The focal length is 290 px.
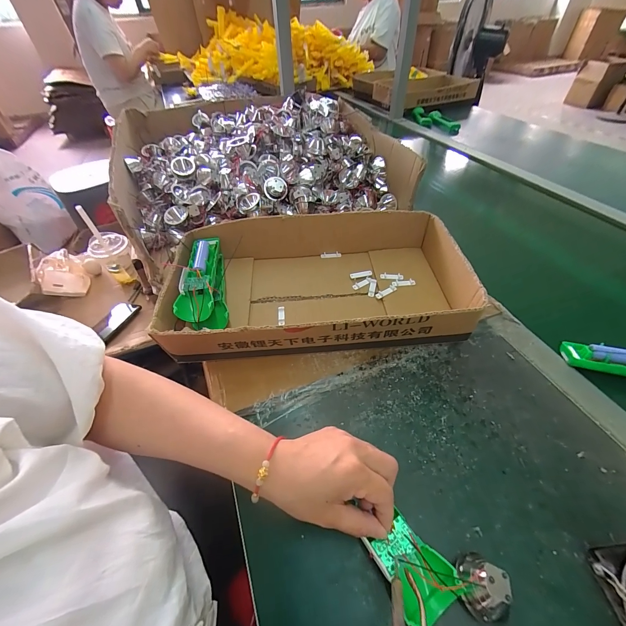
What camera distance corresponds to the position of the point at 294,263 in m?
0.52

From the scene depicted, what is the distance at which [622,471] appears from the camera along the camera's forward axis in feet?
0.92

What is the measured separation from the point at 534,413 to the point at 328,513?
25.8 cm

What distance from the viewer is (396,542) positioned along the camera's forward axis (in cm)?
24.6

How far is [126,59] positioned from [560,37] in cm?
235.6

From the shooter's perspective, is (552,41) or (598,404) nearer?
(598,404)

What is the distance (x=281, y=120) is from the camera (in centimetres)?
55.4

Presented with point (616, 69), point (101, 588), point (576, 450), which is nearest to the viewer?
point (101, 588)

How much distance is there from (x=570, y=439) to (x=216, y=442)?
0.35m

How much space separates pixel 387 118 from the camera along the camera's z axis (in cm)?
94.3

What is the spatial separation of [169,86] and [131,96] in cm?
13.5

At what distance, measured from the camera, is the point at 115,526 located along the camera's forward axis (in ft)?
0.62

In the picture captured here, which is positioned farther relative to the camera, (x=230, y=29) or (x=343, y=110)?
(x=230, y=29)

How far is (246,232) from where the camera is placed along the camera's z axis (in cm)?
46.6

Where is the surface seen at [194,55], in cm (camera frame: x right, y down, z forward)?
(-39.2, -85.0, 96.0)

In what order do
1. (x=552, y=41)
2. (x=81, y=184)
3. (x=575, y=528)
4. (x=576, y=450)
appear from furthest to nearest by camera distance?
(x=552, y=41), (x=81, y=184), (x=576, y=450), (x=575, y=528)

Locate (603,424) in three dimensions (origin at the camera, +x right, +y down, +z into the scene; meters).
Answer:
(0.306, 0.117, 0.307)

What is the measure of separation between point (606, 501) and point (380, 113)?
3.512 feet

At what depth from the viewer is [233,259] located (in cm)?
49.6

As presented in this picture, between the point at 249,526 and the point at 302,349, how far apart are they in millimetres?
193

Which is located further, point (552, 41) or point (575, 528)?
point (552, 41)

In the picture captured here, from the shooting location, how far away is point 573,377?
1.131 feet

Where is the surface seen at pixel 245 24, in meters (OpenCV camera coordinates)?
(-0.188, -0.802, 0.811)
